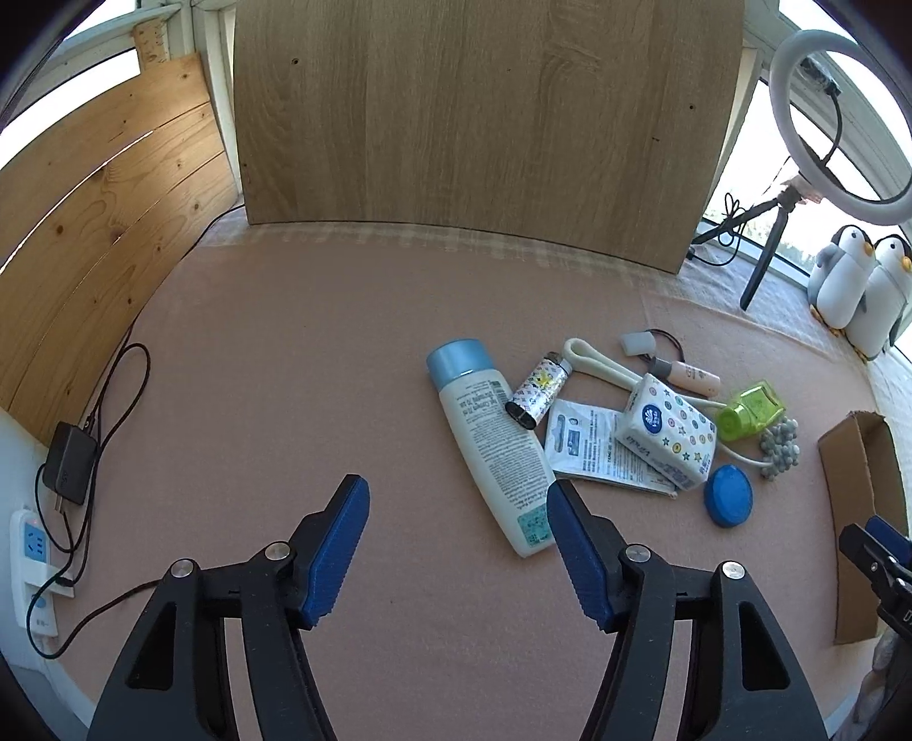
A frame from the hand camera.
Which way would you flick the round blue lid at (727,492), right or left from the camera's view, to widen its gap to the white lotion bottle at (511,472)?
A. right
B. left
A
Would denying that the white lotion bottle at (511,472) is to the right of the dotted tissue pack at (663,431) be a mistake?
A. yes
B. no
B
